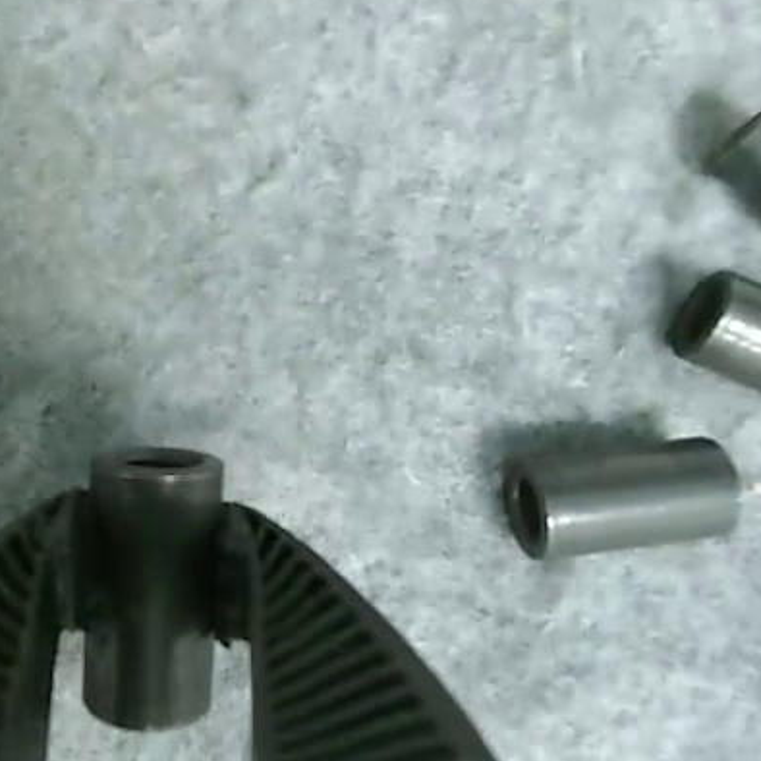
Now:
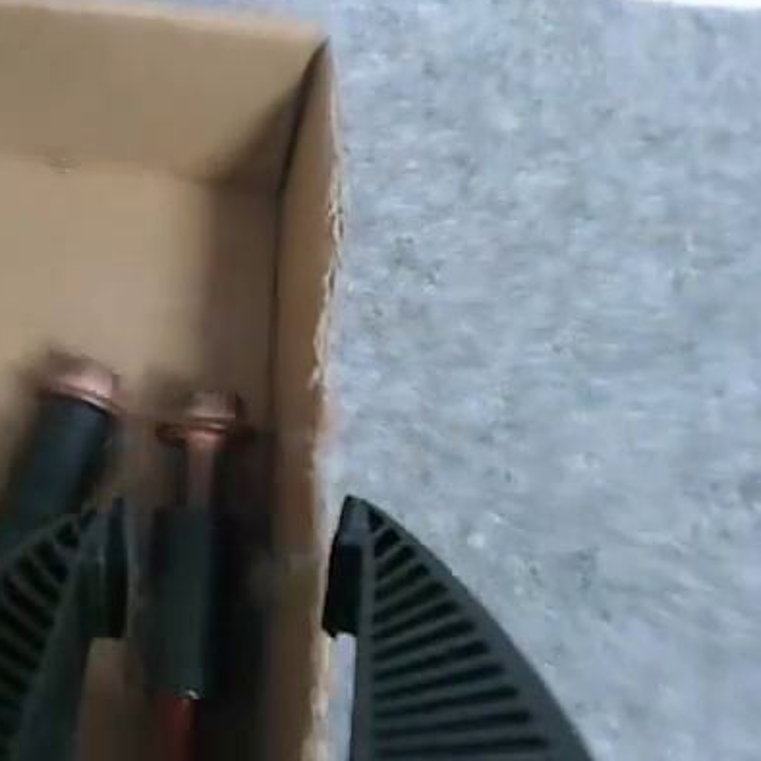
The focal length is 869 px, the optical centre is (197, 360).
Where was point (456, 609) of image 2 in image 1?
on the gripper
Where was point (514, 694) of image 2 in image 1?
on the gripper
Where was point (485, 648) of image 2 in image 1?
on the gripper
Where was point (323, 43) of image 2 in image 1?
out of view
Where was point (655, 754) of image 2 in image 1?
out of view
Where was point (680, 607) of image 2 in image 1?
out of view
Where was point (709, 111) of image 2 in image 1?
out of view
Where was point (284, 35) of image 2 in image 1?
out of view
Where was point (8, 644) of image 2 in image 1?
on the gripper
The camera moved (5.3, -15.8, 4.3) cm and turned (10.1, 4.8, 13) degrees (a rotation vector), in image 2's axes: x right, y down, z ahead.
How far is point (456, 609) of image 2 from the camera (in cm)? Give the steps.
In image 1: it moves with the camera, so can't triangulate
Depth ~ 10.4 cm
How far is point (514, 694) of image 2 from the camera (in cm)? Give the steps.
In image 1: it moves with the camera, so can't triangulate
Depth ~ 9.1 cm
